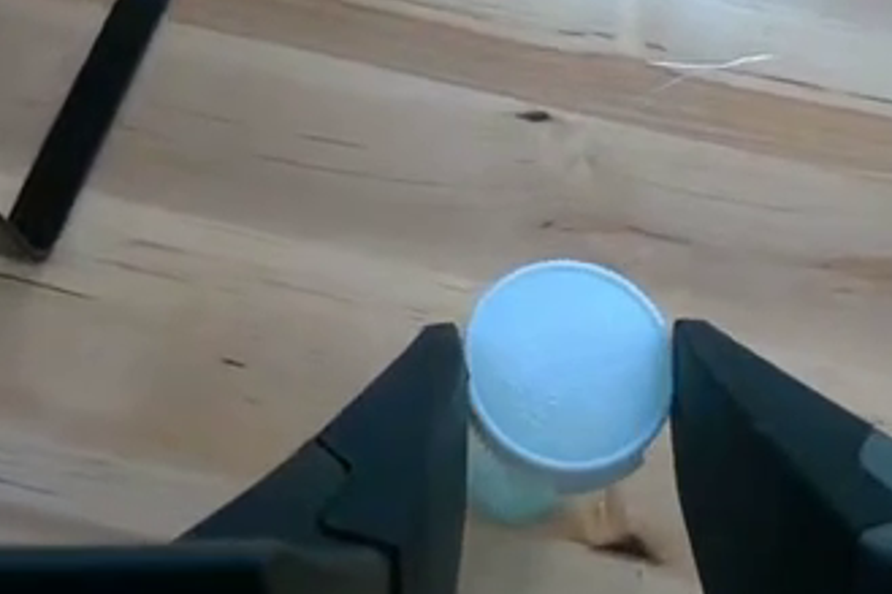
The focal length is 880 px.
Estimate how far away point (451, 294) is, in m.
0.17
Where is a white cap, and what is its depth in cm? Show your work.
Location: (565, 332)
Endpoints: (562, 260), (575, 493)
Apparent size = sqrt((575 - 562)**2 + (493 - 260)**2) = 233 px
Actual size ~ 2.8 cm
Depth = focal length * actual size / apparent size = 880 * 2.8 / 233 = 10.6 cm
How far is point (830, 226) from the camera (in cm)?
19.0
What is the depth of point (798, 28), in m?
0.21
